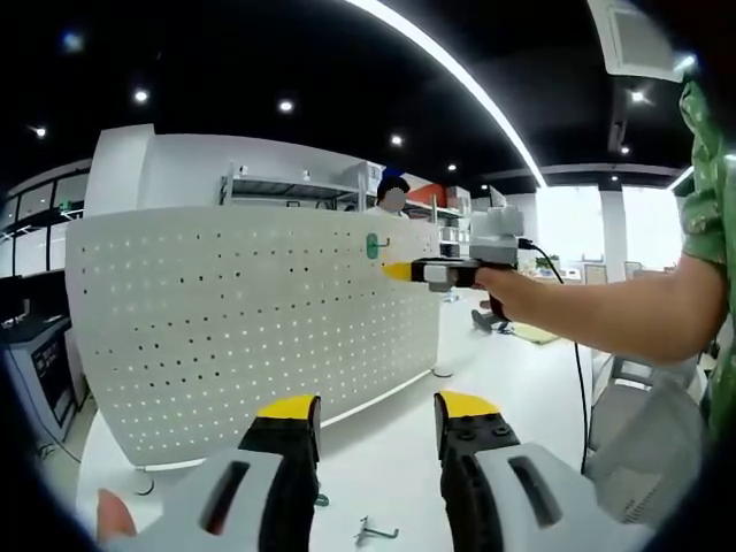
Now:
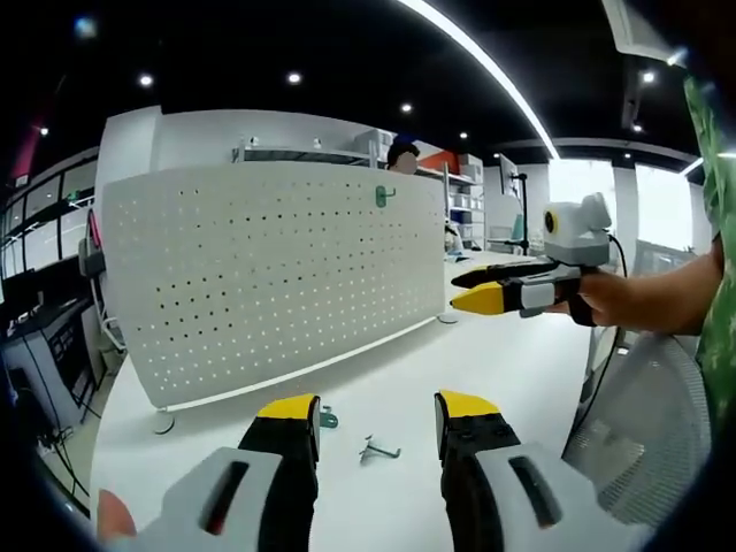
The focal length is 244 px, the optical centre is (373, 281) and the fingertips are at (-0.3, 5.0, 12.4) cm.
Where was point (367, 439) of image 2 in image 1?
[362, 521]
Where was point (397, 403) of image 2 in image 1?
[392, 475]
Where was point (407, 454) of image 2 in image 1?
[405, 533]
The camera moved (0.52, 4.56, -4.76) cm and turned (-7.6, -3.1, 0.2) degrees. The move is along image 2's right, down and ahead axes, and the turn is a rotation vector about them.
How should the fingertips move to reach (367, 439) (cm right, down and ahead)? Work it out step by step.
In image 1: (362, 521)
Lens distortion: too large to triangulate
Estimated depth: about 25.7 cm
Right of the camera: about -0.8 cm
Down from the camera: about 19.6 cm
From the fingertips = (right, down, depth) - fingertips = (-0.8, 19.6, 25.7) - (-0.3, 5.0, 12.4) = (-0.5, 14.6, 13.3) cm
Between the fingers? no
